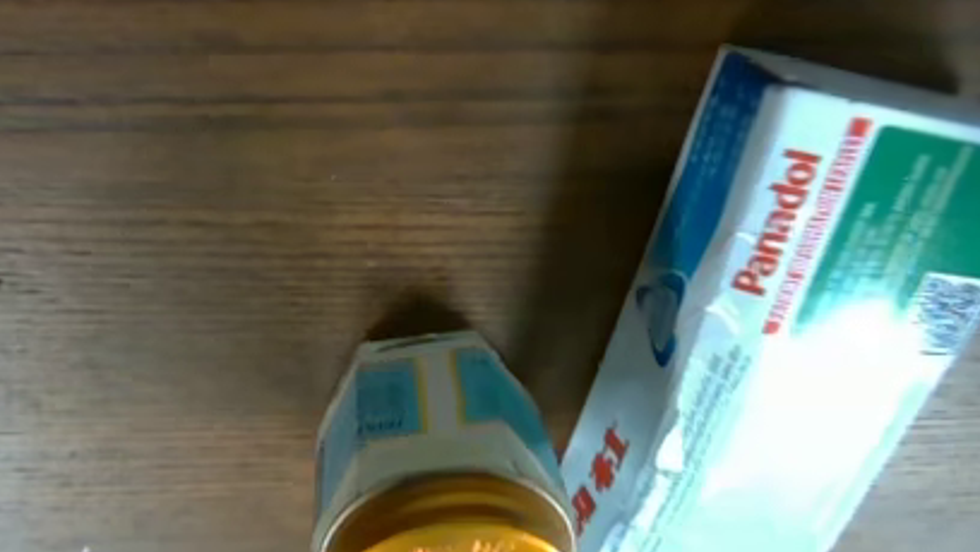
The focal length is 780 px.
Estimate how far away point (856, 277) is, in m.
0.117
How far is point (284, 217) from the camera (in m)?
0.135
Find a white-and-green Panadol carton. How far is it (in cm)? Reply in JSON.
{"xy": [865, 193], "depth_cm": 11.0}
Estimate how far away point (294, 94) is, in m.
0.124
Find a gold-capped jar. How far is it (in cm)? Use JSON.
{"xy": [443, 531], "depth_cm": 9.7}
